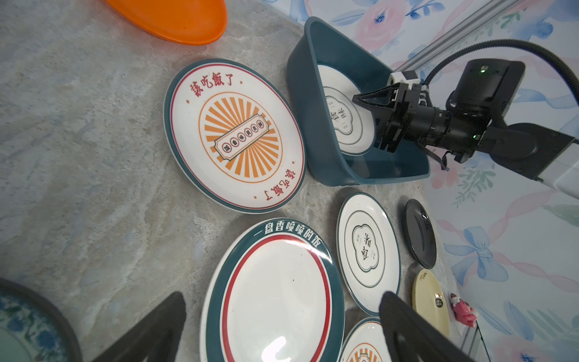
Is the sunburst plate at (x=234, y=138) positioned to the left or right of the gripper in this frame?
Going by the photo, left.
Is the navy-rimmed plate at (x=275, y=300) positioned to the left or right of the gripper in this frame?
Going by the photo, left.
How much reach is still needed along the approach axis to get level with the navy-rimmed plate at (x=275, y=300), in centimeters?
8.4cm or so.
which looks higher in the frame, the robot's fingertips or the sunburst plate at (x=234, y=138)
The sunburst plate at (x=234, y=138) is higher in the frame.
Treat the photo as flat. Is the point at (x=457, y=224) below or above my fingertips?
In the photo, the point at (x=457, y=224) is above the fingertips.
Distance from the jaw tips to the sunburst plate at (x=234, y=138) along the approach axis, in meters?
0.183m more.
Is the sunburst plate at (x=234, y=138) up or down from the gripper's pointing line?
Shift up.
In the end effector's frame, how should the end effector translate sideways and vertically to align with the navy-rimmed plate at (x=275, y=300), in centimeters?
Go 1.1cm to the left and 12.2cm down.
